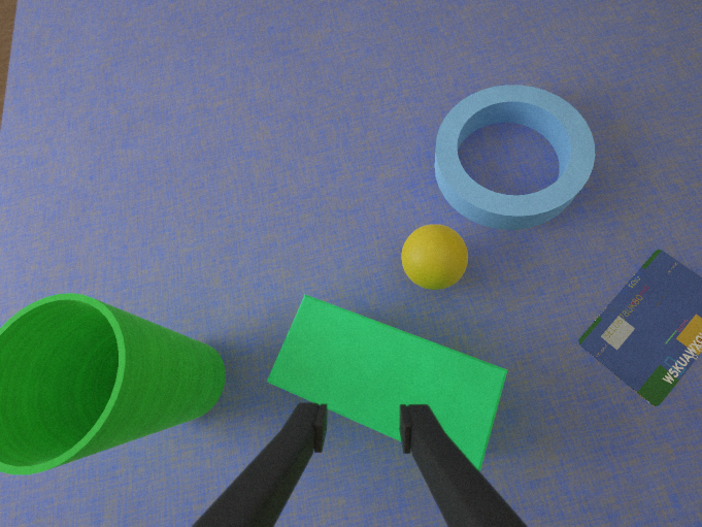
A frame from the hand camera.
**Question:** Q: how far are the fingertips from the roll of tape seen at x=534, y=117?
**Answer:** 25 centimeters

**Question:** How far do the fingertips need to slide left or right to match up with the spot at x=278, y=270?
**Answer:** Left by 6 centimeters

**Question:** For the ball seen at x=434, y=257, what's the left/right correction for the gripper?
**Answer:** Right by 4 centimeters

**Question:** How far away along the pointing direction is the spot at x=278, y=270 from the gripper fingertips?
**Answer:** 15 centimeters

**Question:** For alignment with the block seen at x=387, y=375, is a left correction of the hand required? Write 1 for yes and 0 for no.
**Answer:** 0

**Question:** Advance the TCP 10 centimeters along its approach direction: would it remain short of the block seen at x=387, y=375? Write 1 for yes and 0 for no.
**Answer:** 0

